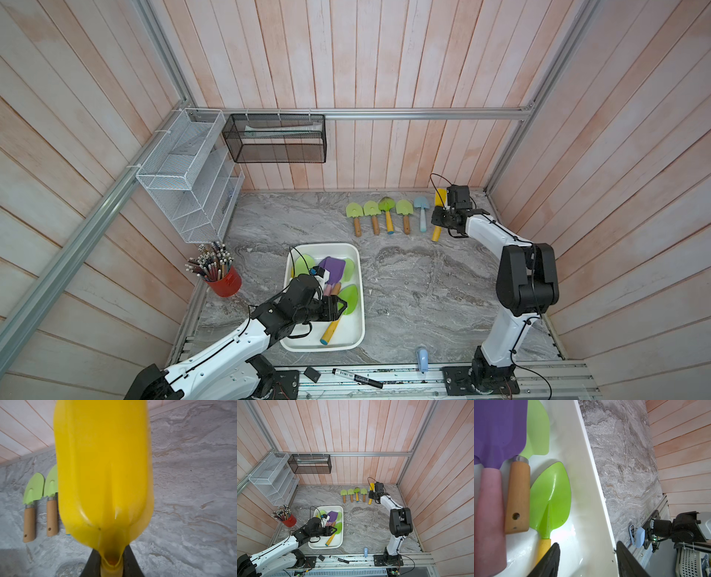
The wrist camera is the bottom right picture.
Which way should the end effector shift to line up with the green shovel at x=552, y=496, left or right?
Looks like left.
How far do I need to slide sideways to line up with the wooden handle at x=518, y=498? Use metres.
For the wooden handle at x=518, y=498: 0.078 metres left.
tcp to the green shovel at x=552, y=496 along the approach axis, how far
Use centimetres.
The green shovel at x=552, y=496: 7.3 centimetres.
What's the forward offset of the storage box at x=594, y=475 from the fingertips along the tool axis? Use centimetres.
Roughly 6.8 centimetres.
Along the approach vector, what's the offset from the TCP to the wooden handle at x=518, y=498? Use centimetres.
Still 3.4 centimetres.
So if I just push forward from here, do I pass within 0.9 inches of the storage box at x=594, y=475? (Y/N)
N
